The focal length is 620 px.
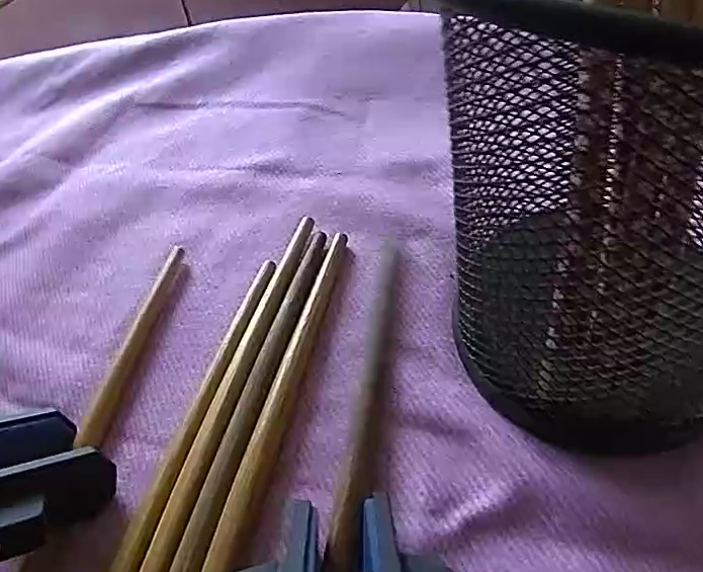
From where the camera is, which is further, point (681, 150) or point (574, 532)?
point (574, 532)

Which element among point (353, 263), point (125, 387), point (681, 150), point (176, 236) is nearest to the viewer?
point (681, 150)

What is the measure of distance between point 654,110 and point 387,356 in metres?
0.097

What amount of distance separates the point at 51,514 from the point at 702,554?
143 mm

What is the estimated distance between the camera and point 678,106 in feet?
0.242

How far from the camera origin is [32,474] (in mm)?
118

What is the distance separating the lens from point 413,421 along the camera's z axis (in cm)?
14.2

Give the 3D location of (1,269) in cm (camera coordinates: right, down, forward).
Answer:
(-13.5, -1.0, 21.5)

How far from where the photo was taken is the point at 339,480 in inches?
5.16

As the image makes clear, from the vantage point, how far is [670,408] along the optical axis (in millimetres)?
118

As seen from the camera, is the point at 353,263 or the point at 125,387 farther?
the point at 353,263

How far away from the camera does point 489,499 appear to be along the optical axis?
4.89 inches

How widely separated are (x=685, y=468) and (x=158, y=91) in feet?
0.917

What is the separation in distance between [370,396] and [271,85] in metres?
0.179

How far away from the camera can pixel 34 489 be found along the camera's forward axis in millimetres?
119

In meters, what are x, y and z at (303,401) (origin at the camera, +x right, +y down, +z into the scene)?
(-0.012, 0.028, 0.151)

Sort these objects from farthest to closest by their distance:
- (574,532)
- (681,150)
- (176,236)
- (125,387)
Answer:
1. (176,236)
2. (125,387)
3. (574,532)
4. (681,150)

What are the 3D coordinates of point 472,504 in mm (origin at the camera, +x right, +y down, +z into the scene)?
(26, 46, 124)

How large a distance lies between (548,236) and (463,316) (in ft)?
0.159

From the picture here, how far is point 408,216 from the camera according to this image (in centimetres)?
19.6

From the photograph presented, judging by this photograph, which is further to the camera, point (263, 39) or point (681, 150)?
point (263, 39)

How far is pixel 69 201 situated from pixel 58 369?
0.094m

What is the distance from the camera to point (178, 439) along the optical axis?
144mm
